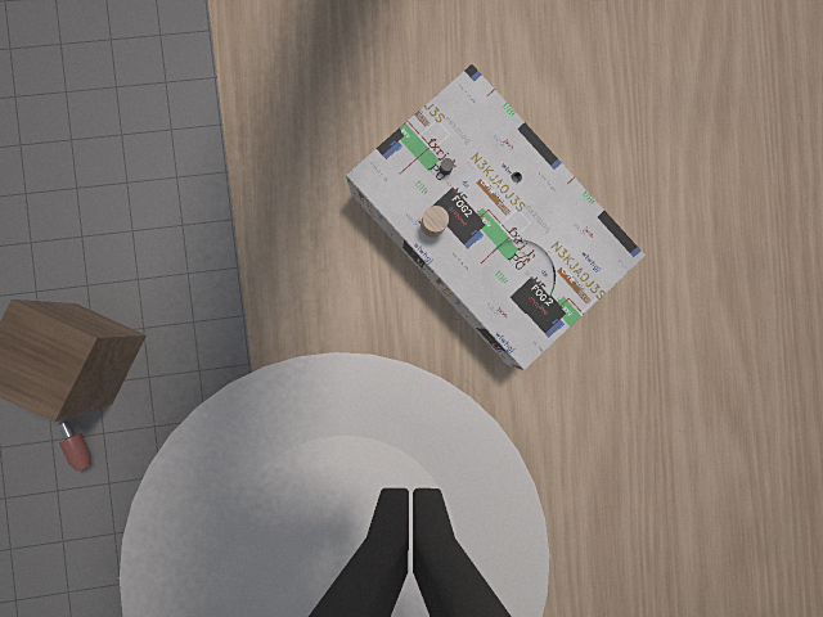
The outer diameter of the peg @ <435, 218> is 0.015 meters.
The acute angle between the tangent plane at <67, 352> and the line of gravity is 90 deg.
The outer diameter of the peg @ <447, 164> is 0.007 meters.
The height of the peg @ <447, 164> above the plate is 0.008 meters.
